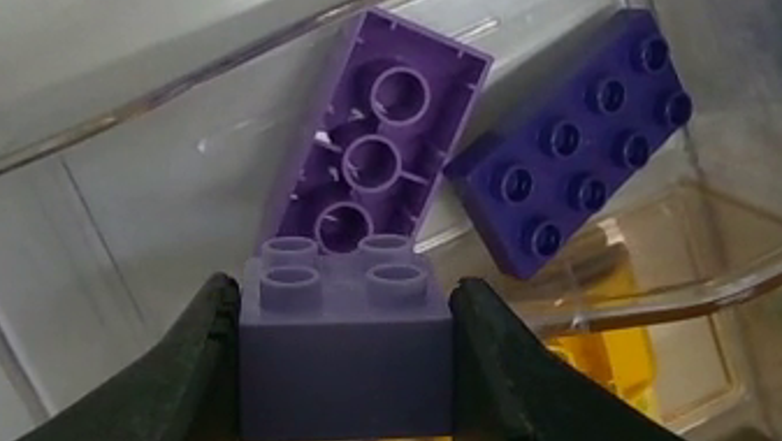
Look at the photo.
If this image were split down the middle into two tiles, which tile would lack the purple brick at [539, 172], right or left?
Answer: Left
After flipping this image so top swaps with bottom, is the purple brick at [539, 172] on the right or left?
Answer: Right
